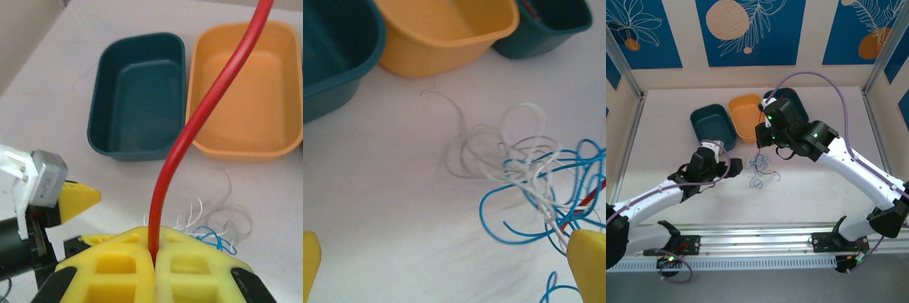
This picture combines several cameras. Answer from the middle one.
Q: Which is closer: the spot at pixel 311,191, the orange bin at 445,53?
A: spot at pixel 311,191
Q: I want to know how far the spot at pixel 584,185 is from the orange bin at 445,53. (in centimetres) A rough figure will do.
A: 24
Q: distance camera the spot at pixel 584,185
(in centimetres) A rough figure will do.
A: 32
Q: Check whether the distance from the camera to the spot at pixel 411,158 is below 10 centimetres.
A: No.
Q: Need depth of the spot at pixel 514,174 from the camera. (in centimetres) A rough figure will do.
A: 27
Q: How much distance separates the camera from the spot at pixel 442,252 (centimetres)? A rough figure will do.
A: 20
